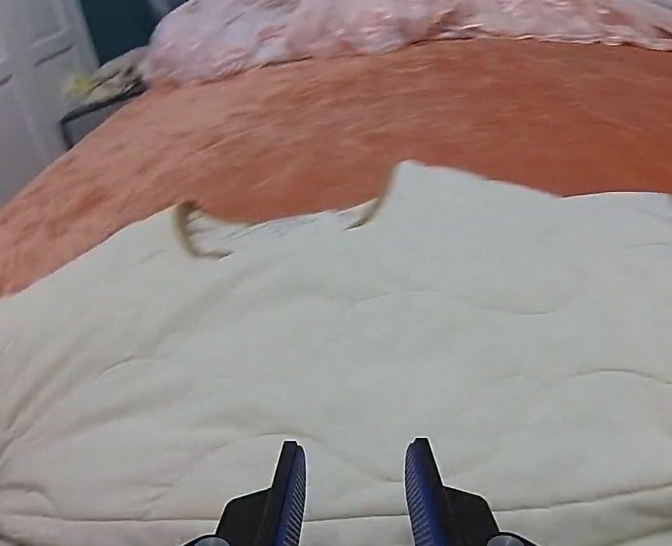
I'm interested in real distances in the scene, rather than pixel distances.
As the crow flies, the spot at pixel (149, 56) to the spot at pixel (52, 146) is 61 cm.
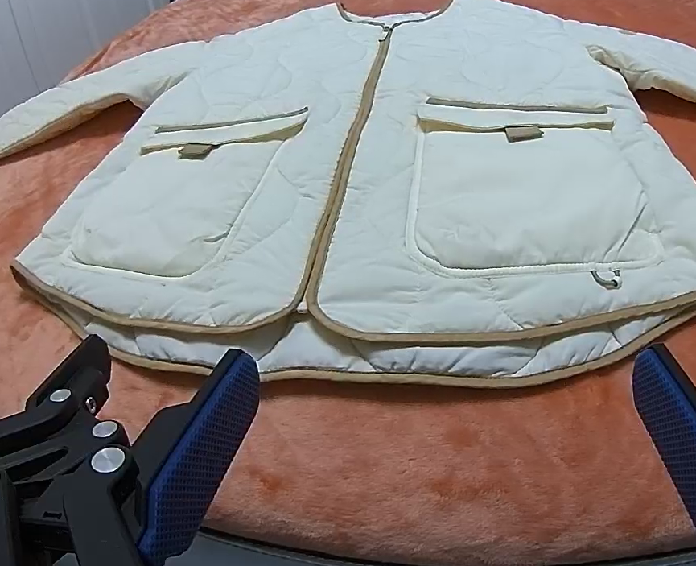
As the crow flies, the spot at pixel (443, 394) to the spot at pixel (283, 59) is 48 cm.
